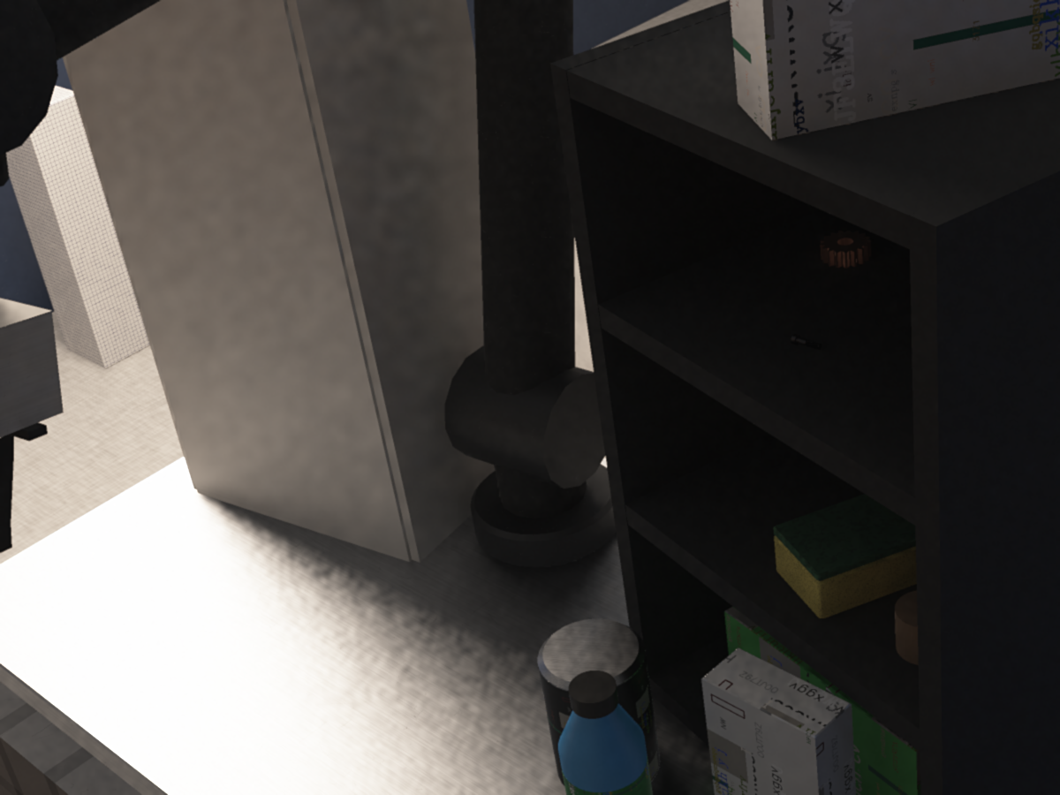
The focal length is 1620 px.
Q1. please estimate depth for the bottle at pixel (601, 742)
Round it.
A1. 1.0 m.

Q2. If I'm looking through this camera, how far away is the spot at (437, 394)? Round it.
A2. 1.4 m.

Q3. Estimate how far from the lens the spot at (462, 391) is. Round it.
A3. 1.3 m.

Q4. How far away from the viewer does the spot at (628, 729) sit? Round it.
A4. 1.0 m.

Q5. distance camera the spot at (607, 571)
Round it.
A5. 1.4 m.

Q6. Estimate depth: the spot at (319, 314). Round it.
A6. 1.3 m.

Q7. How far is the spot at (623, 323) from where the picture was taken? Round it.
A7. 1.0 m.

Q8. Next, the distance between the bottle at pixel (601, 742) and the spot at (319, 314). Round it.
A8. 0.5 m.

